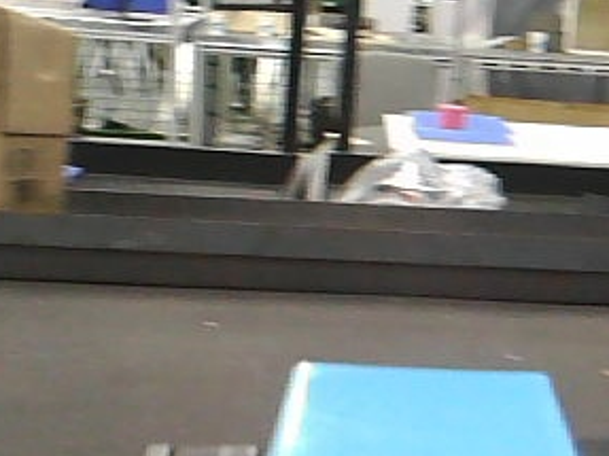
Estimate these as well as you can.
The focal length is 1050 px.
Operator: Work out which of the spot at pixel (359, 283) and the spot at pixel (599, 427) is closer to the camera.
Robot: spot at pixel (599, 427)
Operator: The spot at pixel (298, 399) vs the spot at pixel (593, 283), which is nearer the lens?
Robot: spot at pixel (298, 399)
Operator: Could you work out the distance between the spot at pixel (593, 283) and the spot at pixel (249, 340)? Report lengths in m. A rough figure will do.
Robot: 0.40
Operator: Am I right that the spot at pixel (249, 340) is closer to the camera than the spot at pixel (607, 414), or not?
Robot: No.
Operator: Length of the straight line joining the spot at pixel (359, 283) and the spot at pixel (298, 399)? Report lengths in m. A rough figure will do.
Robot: 1.05
